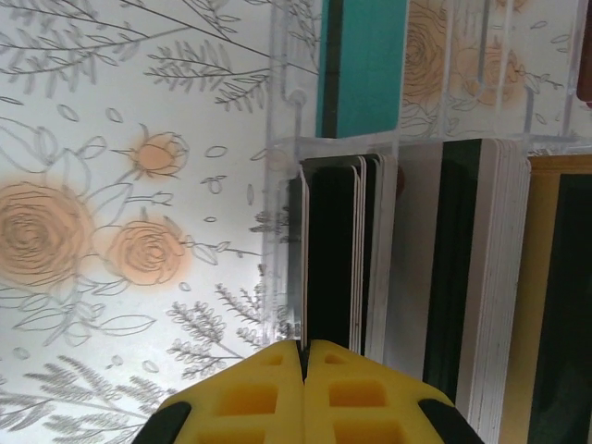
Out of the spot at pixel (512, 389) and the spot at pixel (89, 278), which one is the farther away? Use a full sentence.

Checking the spot at pixel (512, 389) against the spot at pixel (89, 278), the farther from the camera turns out to be the spot at pixel (89, 278).

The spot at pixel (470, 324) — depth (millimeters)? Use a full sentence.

In this image, the depth of the spot at pixel (470, 324) is roughly 94 millimetres.

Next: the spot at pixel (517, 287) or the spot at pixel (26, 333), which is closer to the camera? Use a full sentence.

In the depth comparison of the spot at pixel (517, 287) and the spot at pixel (26, 333), the closer one is the spot at pixel (517, 287).

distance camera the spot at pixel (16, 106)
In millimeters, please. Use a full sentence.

Relative to the camera, the spot at pixel (16, 106) sits at a depth of 128 millimetres.

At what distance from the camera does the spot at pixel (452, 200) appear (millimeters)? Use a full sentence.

The camera sees the spot at pixel (452, 200) at a depth of 96 millimetres.

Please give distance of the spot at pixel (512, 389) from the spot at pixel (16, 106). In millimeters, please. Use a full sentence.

The straight-line distance between the spot at pixel (512, 389) and the spot at pixel (16, 106) is 182 millimetres.

